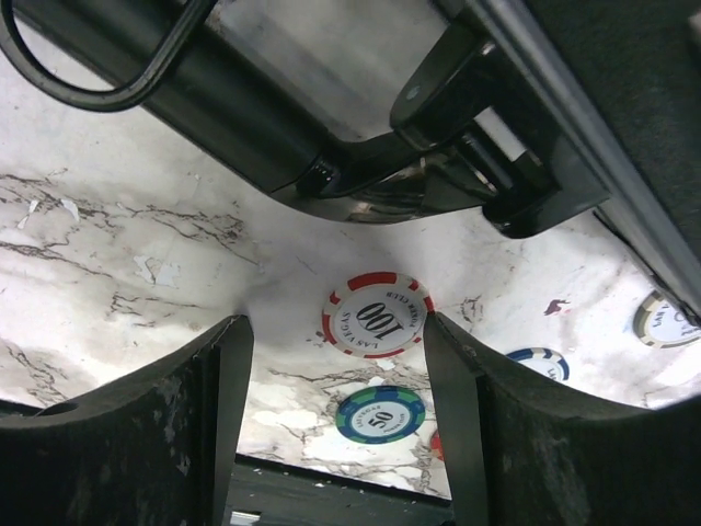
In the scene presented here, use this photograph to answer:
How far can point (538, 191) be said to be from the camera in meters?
0.07

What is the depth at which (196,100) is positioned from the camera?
84mm

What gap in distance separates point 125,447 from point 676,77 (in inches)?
3.89

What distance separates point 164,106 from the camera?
0.281 feet

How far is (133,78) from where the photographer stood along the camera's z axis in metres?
0.08

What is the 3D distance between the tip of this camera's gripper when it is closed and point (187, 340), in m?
0.06

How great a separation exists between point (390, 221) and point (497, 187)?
3.0 centimetres

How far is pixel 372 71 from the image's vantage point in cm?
10.5

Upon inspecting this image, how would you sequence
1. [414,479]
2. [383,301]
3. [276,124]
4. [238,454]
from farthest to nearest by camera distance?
1. [414,479]
2. [238,454]
3. [383,301]
4. [276,124]

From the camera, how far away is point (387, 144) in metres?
0.09

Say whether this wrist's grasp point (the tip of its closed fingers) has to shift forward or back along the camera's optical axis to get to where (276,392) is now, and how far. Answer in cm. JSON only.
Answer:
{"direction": "forward", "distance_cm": 2.8}

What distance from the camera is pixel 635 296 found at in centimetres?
16.2

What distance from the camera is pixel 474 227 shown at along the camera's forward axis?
136mm

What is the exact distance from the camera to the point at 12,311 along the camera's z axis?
0.14m

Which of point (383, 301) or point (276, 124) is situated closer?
point (276, 124)

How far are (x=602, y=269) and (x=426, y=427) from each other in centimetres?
10.7

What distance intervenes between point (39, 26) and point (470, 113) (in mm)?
77

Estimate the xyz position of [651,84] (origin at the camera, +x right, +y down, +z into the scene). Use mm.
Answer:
(42, -26, 60)

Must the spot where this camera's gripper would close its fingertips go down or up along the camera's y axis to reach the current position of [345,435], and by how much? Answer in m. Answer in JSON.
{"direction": "down", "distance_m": 0.058}

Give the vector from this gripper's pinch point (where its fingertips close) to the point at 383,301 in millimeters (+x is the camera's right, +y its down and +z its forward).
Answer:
(16, -7, 1)

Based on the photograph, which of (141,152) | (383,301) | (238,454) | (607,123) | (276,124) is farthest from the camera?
(238,454)

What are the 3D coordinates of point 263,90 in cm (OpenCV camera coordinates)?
(-1.8, -3.5, 8.6)

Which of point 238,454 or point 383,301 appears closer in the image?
point 383,301

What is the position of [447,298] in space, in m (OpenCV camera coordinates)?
(0.033, 0.012, 0.154)

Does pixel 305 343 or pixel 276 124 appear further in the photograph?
pixel 305 343
